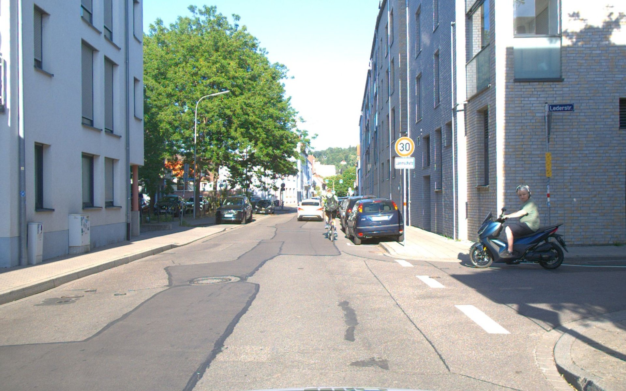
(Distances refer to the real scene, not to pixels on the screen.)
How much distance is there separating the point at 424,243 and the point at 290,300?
9788 mm

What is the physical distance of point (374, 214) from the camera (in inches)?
687

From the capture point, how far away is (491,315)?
6.46m

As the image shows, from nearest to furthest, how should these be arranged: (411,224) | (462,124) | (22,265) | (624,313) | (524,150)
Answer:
1. (624,313)
2. (22,265)
3. (524,150)
4. (462,124)
5. (411,224)

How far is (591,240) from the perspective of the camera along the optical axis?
1419 cm

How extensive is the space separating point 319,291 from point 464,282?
2.64 m

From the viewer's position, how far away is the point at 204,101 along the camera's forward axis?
131 feet

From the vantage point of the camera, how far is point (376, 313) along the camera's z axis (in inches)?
259

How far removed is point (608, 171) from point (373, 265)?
7.48 meters

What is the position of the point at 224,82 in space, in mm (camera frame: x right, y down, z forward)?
(-7181, -8021, 40443)

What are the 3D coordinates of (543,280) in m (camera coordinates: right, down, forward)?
(3.93, 1.47, 9.16)

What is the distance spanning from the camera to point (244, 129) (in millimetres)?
40170

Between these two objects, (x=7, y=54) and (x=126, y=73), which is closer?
(x=7, y=54)

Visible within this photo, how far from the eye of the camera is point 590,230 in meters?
14.2

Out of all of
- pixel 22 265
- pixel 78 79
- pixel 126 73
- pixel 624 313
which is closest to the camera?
pixel 624 313

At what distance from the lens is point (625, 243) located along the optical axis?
14156mm

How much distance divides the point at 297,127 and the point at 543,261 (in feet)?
144

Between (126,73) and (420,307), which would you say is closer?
(420,307)

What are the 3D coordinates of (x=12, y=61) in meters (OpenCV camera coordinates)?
(-6.65, -2.71, 11.44)

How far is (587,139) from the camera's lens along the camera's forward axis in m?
14.3

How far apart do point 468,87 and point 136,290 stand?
12821 mm

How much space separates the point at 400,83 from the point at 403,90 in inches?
16.9
